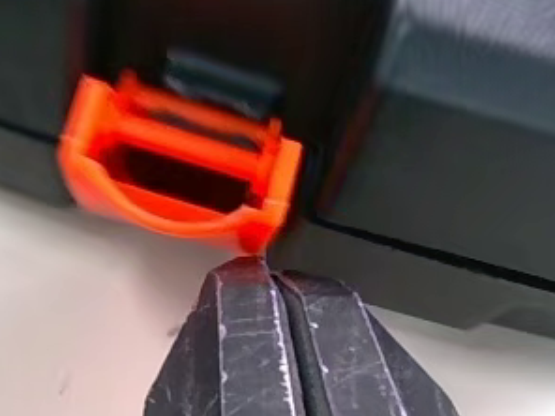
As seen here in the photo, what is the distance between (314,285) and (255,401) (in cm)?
2.5

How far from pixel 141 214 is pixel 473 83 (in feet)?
0.121

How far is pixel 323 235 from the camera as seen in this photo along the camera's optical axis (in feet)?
0.310

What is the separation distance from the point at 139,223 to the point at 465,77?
3.7 cm

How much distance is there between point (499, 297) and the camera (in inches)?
4.04

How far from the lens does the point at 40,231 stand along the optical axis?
0.122 m

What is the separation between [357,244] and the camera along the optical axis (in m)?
0.097

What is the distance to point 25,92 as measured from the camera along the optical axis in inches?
3.70

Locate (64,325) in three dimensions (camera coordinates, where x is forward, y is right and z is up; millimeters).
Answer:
(115, -34, -18)

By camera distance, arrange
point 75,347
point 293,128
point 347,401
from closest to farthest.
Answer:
point 347,401 → point 293,128 → point 75,347

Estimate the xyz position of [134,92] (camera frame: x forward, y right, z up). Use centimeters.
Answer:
(8.3, -1.6, 1.3)

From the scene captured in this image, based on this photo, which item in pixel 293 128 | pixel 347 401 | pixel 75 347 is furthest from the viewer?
pixel 75 347

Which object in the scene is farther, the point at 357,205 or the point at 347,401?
the point at 357,205

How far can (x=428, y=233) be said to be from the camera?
0.304ft

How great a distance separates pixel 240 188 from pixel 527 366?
69 mm

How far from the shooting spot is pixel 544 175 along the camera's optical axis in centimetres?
8.2

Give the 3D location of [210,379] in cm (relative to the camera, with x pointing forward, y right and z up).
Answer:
(6.7, -0.6, -1.6)

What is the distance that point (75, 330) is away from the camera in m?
0.115

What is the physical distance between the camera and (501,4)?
0.076 metres

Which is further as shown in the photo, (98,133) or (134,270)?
(134,270)

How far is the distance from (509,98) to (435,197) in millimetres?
17

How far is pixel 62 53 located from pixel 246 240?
0.100 ft
